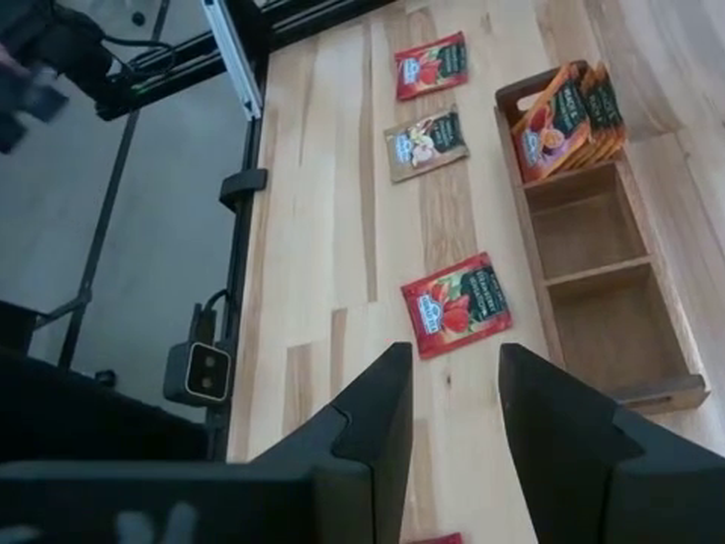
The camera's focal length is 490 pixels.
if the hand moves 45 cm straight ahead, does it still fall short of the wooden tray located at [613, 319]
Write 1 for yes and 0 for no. 0
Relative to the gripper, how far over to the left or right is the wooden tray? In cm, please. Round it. 13 to the right
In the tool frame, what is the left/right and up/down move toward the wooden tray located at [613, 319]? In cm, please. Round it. 13 to the right; 9 down
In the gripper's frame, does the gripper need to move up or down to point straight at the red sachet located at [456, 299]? down
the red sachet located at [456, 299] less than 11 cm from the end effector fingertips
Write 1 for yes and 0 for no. 0
